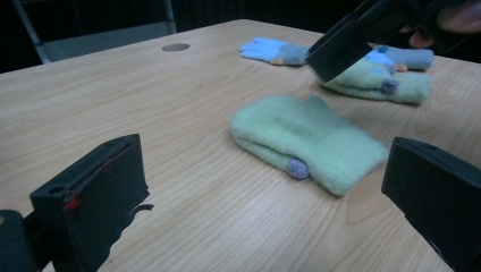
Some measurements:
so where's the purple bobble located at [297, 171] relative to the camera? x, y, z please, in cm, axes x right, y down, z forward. (3.9, 2.4, 17.0)
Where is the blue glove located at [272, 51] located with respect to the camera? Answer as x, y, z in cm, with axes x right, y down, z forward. (4.9, -13.0, 37.6)
